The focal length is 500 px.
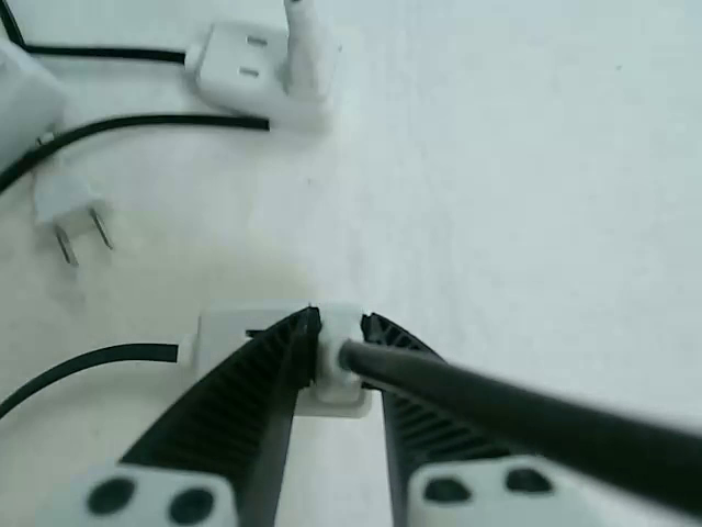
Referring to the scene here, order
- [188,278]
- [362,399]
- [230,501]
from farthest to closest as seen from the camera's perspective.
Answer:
[188,278] → [362,399] → [230,501]

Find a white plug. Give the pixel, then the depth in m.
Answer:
[339,380], 0.125 m

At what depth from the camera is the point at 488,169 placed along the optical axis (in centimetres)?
19.4

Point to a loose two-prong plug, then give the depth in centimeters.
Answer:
(72, 214), 17.6 centimeters

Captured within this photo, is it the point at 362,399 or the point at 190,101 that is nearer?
the point at 362,399

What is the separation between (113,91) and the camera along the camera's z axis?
0.621 ft

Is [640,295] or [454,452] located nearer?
[454,452]

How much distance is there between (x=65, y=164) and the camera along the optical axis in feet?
0.600

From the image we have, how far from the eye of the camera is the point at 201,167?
7.35 inches

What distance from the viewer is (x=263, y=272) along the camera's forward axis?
18.3cm

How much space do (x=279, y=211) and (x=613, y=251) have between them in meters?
0.129

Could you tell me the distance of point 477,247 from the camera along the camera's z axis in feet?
0.620

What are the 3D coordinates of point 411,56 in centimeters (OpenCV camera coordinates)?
(2.7, -7.9, 19.9)

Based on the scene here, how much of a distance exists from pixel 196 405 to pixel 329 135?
125 mm

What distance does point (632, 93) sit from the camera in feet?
0.665

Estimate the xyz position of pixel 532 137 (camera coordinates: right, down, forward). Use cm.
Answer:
(7.4, -4.7, 19.7)

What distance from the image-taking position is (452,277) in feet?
0.612

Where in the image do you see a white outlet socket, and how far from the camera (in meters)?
[259,66], 0.191 meters

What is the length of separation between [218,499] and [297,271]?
0.378 feet

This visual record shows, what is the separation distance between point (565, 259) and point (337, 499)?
121mm
